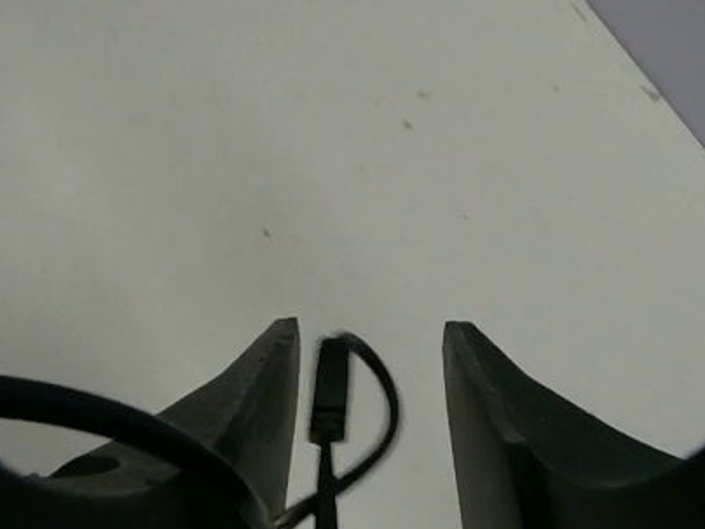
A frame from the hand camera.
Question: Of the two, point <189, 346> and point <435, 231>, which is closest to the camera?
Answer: point <189, 346>

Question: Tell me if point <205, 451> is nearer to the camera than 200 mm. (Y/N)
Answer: Y.

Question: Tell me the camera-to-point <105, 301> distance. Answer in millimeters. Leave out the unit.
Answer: 354

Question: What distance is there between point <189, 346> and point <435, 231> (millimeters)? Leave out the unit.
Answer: 162

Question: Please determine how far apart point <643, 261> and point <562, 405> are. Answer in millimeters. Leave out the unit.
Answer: 409

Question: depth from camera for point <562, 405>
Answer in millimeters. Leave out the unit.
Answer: 96

